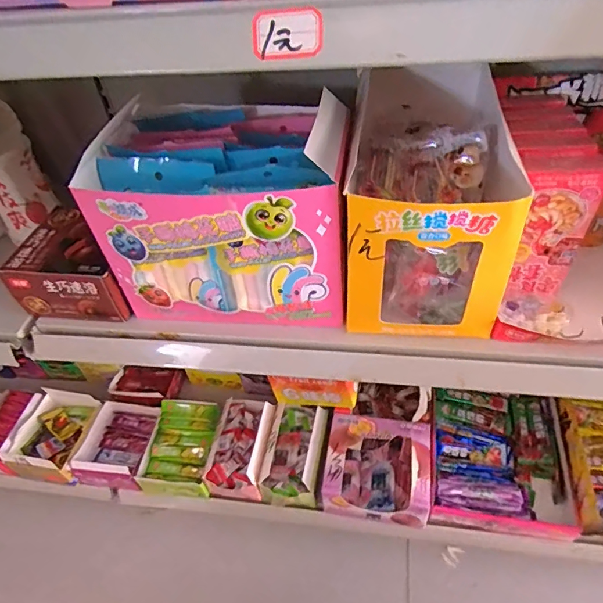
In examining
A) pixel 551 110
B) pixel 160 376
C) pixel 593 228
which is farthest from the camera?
pixel 160 376

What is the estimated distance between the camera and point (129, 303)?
1.565ft

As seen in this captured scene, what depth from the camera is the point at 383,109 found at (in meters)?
0.548

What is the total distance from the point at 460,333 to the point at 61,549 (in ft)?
3.442

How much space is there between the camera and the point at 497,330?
0.433 m

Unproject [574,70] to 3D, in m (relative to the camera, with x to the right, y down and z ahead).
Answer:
(0.293, -0.248, 0.488)

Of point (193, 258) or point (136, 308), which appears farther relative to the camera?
point (136, 308)

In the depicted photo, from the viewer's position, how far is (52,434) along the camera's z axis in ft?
2.354

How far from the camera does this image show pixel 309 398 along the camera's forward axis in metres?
0.671

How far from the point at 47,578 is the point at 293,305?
100.5 centimetres

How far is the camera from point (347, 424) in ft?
2.145

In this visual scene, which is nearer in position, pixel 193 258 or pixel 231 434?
pixel 193 258

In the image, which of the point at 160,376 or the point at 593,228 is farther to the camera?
the point at 160,376

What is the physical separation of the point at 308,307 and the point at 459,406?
383mm

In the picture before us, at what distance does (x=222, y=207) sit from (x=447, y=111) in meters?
0.330

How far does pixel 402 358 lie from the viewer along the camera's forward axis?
45.1 cm

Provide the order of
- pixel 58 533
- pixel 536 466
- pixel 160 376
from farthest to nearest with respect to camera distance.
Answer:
pixel 58 533 → pixel 160 376 → pixel 536 466

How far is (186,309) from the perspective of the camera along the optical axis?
47.3 centimetres

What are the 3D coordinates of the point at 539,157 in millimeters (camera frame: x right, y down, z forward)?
(204, -123, 390)

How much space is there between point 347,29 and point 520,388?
346mm

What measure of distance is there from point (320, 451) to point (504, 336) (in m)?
0.322

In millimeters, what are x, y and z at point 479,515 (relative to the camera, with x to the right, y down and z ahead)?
(232, 279, 593)

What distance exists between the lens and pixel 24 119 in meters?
0.575
